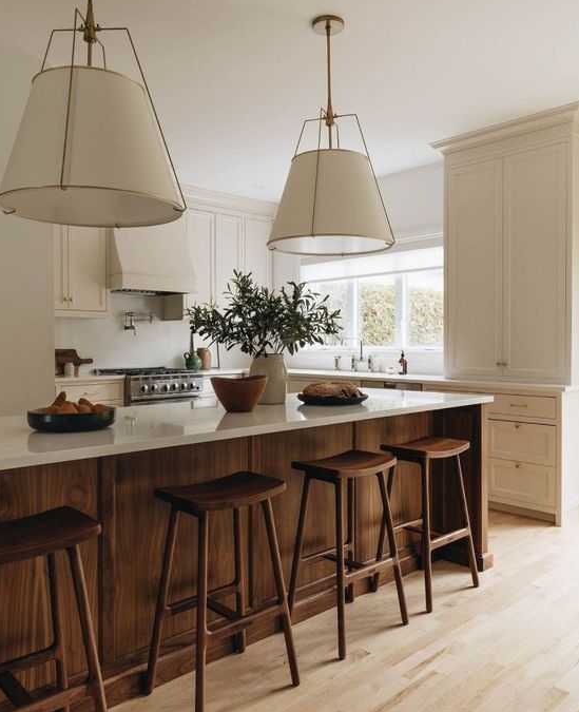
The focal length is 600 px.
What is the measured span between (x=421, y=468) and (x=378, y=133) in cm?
263

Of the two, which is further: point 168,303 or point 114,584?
point 168,303

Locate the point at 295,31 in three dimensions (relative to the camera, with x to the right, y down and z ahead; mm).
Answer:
(32, -1632, 3029)

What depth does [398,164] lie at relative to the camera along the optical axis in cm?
522

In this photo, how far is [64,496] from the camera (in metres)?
1.95

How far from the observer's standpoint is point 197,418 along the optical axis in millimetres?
2380

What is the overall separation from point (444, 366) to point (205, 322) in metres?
2.63

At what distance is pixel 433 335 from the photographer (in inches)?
214

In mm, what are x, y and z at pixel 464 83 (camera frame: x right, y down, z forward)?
(1051, -1633, 3615)

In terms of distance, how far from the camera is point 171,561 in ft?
6.70

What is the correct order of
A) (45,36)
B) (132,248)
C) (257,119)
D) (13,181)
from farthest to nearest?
(132,248), (257,119), (45,36), (13,181)

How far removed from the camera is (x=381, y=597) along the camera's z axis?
2.87 m

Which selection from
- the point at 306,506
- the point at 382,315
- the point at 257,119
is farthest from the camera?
the point at 382,315

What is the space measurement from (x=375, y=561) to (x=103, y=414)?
60.4 inches

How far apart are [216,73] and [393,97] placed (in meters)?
1.13

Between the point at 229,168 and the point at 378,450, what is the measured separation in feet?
10.5

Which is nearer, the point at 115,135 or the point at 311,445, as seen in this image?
the point at 115,135

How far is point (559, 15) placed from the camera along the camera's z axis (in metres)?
2.88

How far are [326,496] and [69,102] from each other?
6.25 feet

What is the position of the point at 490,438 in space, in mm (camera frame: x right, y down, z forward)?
(1410, 576, 4226)

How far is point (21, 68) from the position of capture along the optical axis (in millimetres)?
3316

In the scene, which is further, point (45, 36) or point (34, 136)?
point (45, 36)

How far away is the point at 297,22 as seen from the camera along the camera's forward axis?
2950mm
